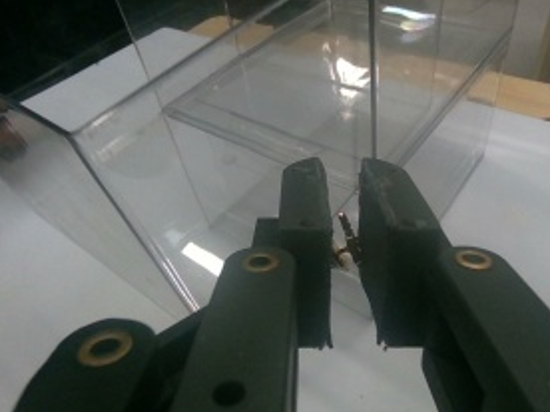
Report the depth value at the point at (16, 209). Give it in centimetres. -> 41.5 centimetres.
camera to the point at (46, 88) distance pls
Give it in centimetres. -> Maybe 22.0 centimetres.
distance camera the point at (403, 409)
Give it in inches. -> Close to 9.3 inches.
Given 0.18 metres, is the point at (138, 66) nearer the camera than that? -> no
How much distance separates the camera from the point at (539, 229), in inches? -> Close to 12.0 inches.
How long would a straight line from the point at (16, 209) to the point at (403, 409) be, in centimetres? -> The distance is about 37.1 centimetres.
